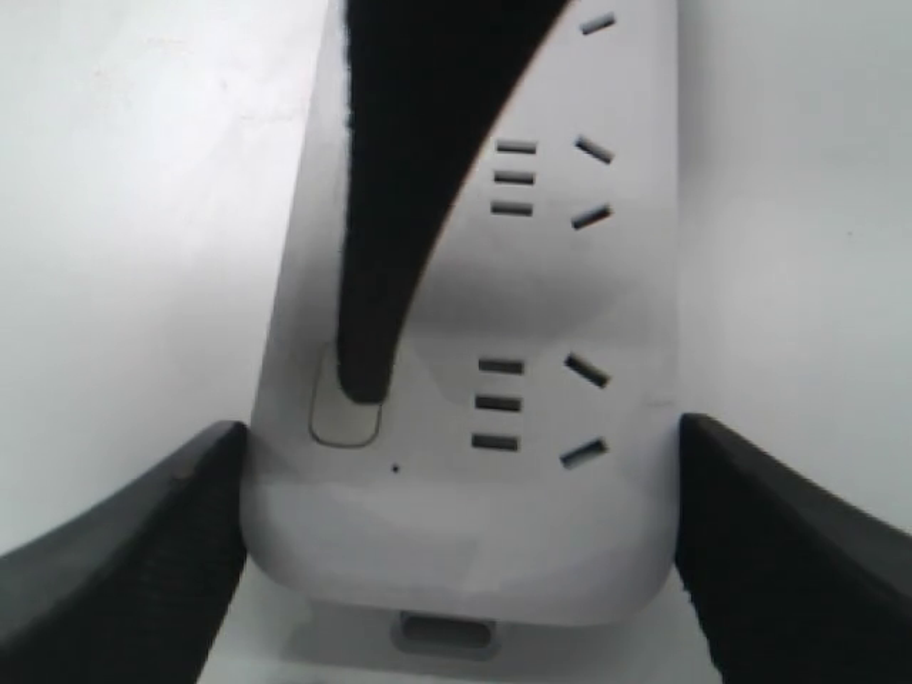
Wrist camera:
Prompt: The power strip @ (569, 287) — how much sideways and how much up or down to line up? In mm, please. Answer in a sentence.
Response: The sideways and vertical offset from the gripper's axis to the power strip @ (569, 287) is 17 mm to the right and 37 mm up.

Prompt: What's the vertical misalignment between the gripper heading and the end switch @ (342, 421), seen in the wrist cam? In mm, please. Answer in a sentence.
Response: On the wrist cam picture, the end switch @ (342, 421) is away from where the fingers aim, vertically, by 20 mm up.

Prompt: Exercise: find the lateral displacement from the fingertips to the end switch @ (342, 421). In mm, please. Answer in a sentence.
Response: To line the gripper up with the end switch @ (342, 421), it needs to move 18 mm to the left.

